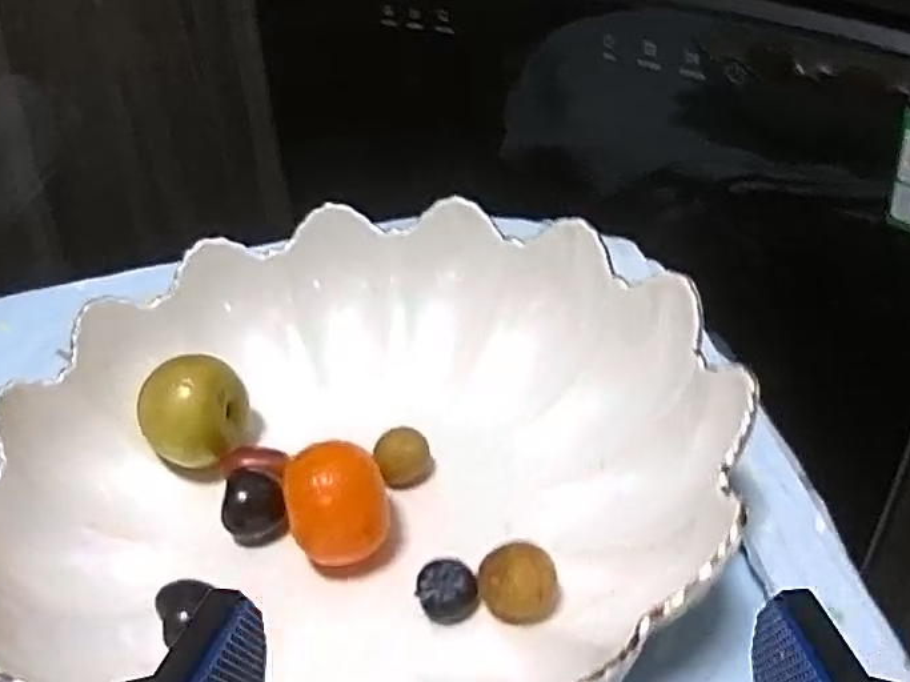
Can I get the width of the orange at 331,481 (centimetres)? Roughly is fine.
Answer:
about 4cm
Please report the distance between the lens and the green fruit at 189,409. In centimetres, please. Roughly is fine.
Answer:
about 31cm
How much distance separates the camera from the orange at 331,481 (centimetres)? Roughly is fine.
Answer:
about 27cm
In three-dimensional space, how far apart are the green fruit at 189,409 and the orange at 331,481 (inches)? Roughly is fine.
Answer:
about 3in
